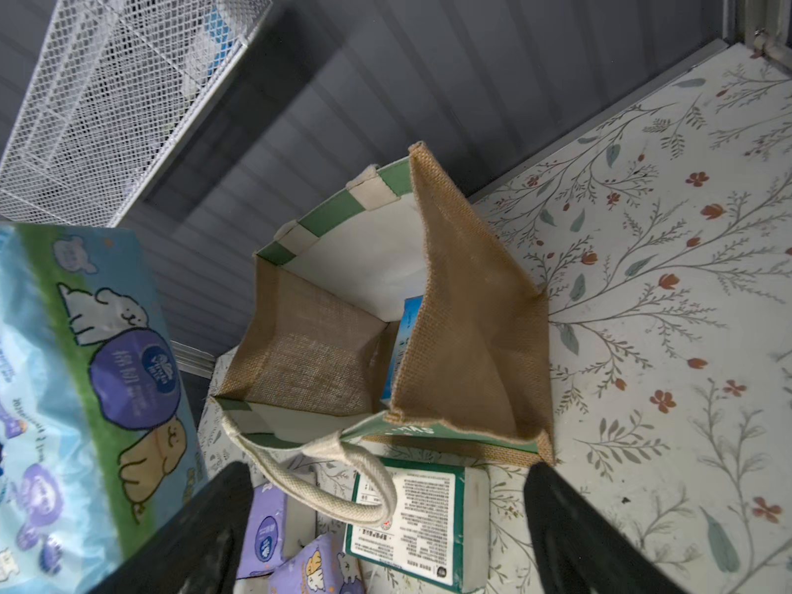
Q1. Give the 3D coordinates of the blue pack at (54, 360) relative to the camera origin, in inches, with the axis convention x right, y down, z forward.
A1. [-4.9, 0.9, 4.8]

